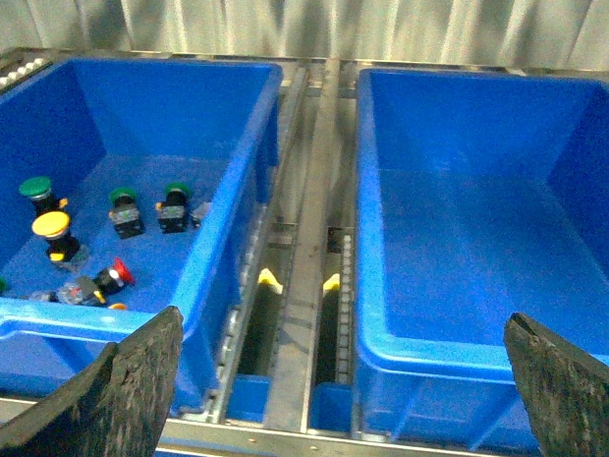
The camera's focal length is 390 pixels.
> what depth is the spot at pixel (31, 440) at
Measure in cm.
5.7 centimeters
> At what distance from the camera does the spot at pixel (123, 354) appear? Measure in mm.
77 millimeters
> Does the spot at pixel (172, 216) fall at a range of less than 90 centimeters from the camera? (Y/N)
Y
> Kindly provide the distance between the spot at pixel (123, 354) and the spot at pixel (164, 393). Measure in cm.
1.9 centimeters
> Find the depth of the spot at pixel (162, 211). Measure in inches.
21.8 inches
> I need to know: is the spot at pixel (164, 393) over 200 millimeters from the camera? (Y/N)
N
